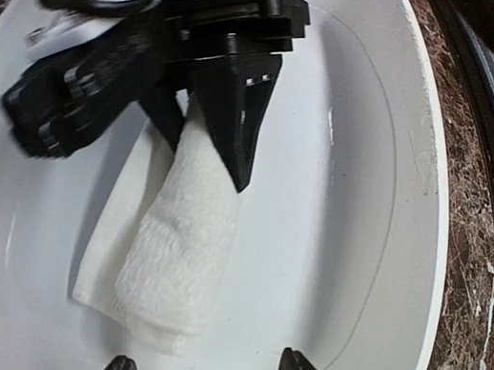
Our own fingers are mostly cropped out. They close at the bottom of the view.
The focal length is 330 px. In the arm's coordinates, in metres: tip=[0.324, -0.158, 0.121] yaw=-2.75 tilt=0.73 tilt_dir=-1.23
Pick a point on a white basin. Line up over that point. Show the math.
White basin: at (335, 276)
Going straight down, the gripper lands at: (200, 334)
Offset right in the picture ~ 0.092 m
Offset up in the picture ~ 0.034 m
Picture right, in the arm's axes = (cos(yaw), sin(yaw)) = (cos(-2.75), sin(-2.75)) = (-0.924, -0.382)
Picture up, in the arm's axes = (-sin(yaw), cos(yaw)) = (0.382, -0.924)
Move = offset right * picture right + offset up * picture up = 0.092 * (-0.924, -0.382) + 0.034 * (0.382, -0.924) = (-0.072, -0.067) m
Target = tip + move = (0.324, -0.158) + (-0.072, -0.067) = (0.252, -0.225) m
Length of the move = sqrt((-0.072)**2 + (-0.067)**2) = 0.098 m
Lined up to begin with (within 0.02 m)? 0.098 >= 0.02, so no
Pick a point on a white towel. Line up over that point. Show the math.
White towel: at (167, 284)
Going straight down, the gripper lands at: (200, 334)
Offset right in the picture ~ -0.016 m
Offset up in the picture ~ 0.029 m
Picture right, in the arm's axes = (cos(yaw), sin(yaw)) = (cos(-2.75), sin(-2.75)) = (-0.924, -0.382)
Picture up, in the arm's axes = (-sin(yaw), cos(yaw)) = (0.382, -0.924)
Move = offset right * picture right + offset up * picture up = -0.016 * (-0.924, -0.382) + 0.029 * (0.382, -0.924) = (0.026, -0.021) m
Target = tip + move = (0.324, -0.158) + (0.026, -0.021) = (0.350, -0.179) m
Length of the move = sqrt(0.026**2 + (-0.021)**2) = 0.033 m
Lined up to begin with (within 0.02 m)? 0.033 >= 0.02, so no
